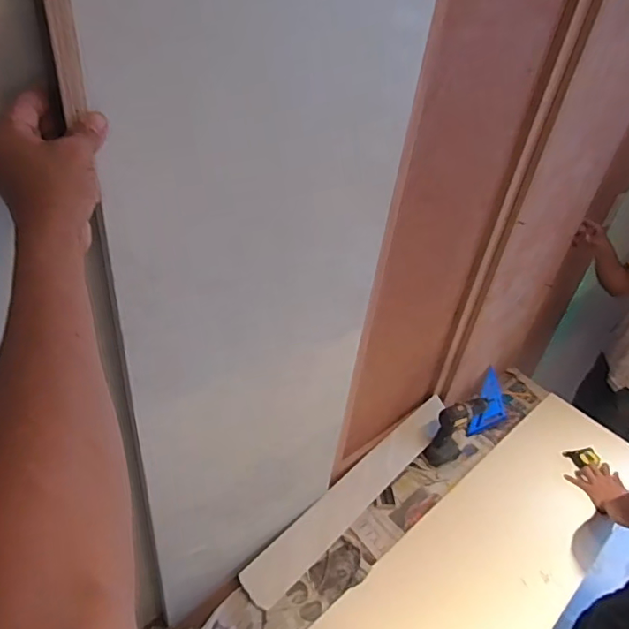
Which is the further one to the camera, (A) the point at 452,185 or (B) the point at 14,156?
(A) the point at 452,185

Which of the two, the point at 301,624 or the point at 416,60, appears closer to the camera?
the point at 416,60

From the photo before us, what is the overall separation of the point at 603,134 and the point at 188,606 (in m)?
1.495

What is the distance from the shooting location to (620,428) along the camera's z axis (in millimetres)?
1634

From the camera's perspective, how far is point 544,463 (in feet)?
4.921

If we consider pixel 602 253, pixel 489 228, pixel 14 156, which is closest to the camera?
pixel 14 156

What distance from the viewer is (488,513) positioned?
135.6 centimetres

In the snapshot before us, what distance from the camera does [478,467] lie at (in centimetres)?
147.0

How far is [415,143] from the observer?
79.8 centimetres

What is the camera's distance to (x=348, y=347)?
95.4 cm

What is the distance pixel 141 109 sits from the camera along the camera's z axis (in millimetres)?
461

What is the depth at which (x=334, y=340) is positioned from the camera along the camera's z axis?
0.907 meters

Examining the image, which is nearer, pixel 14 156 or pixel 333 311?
pixel 14 156

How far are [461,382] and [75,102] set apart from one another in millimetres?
1363

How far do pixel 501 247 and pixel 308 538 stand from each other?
0.847m

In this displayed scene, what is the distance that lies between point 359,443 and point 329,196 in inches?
30.97

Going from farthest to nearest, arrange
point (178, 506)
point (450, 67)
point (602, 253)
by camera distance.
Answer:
point (602, 253) → point (178, 506) → point (450, 67)

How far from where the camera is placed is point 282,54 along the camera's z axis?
544 mm

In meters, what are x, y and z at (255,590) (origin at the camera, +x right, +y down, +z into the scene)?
(-0.133, 0.625, 1.125)

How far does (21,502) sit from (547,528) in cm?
139.9

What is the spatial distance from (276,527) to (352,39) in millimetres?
1017

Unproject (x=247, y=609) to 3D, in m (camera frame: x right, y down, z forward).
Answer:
(-0.147, 0.651, 1.099)

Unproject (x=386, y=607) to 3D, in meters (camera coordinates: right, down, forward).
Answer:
(0.167, 0.678, 1.152)
